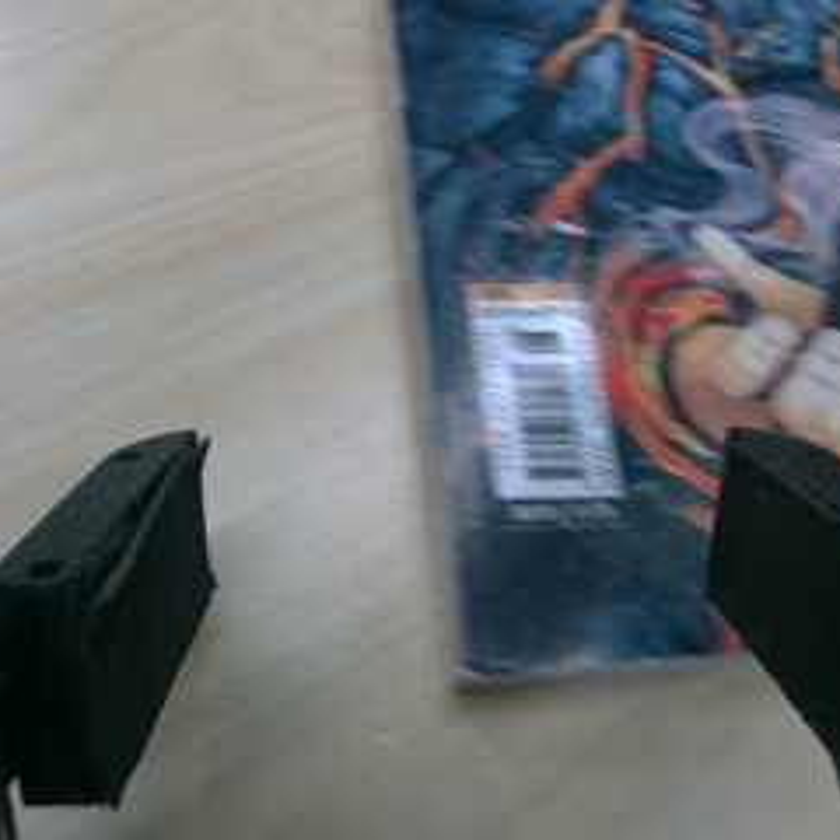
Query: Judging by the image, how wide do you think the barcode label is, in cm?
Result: 2.2 cm.
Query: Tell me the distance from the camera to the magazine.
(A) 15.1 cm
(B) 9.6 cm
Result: A
